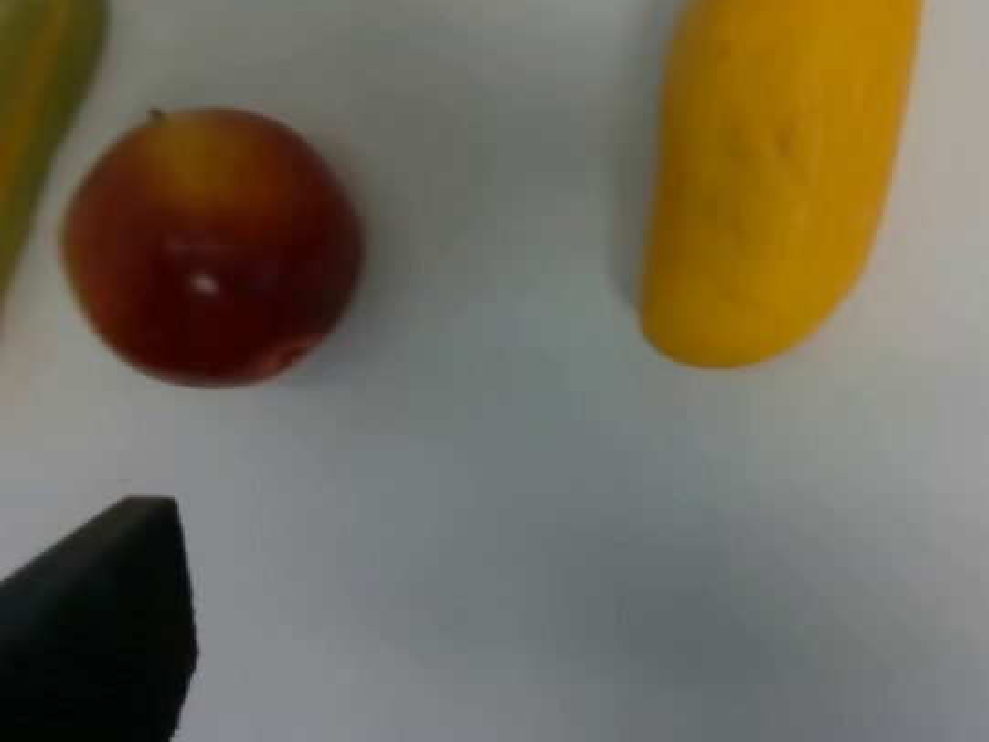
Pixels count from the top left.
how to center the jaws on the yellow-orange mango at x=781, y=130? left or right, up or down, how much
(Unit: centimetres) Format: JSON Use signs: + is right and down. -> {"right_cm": 4.2, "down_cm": -1.5}
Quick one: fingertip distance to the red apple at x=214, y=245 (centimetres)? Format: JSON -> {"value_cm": 17.8}
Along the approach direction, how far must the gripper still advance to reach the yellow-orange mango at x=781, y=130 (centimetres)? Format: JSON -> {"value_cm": 15.3}
